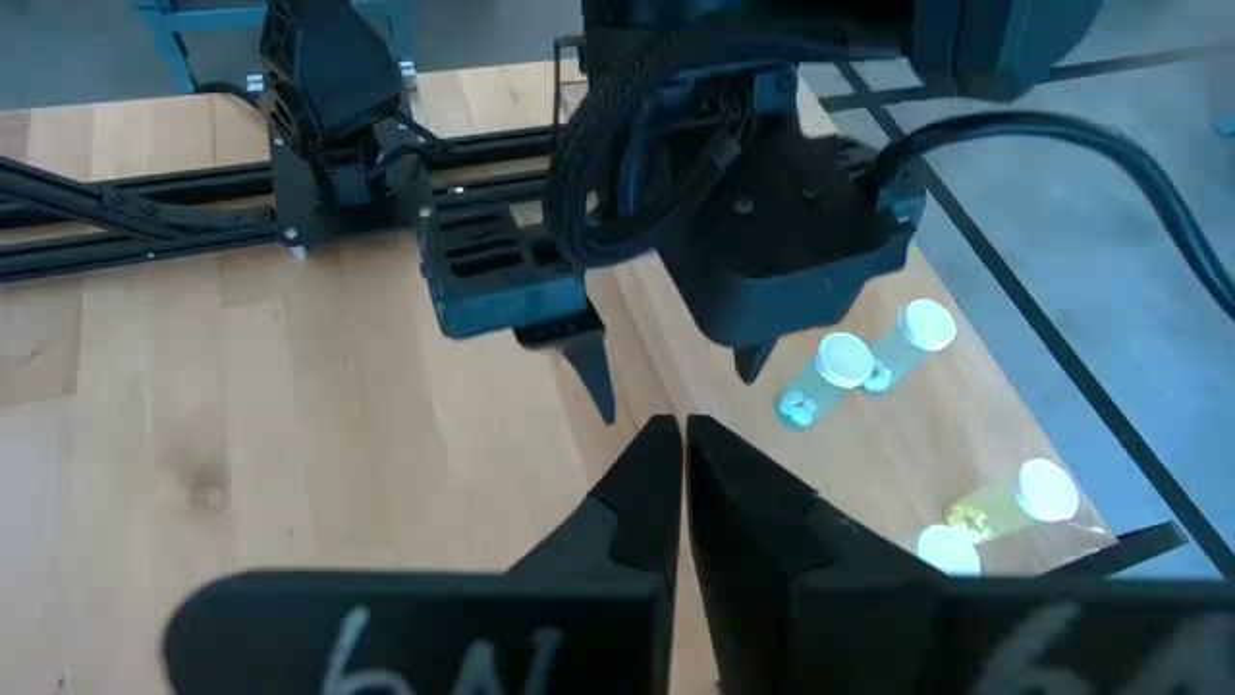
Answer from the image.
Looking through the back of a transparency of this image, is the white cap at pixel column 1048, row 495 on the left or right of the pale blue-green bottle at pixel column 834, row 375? left
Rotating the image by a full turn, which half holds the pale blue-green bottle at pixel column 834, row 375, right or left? right
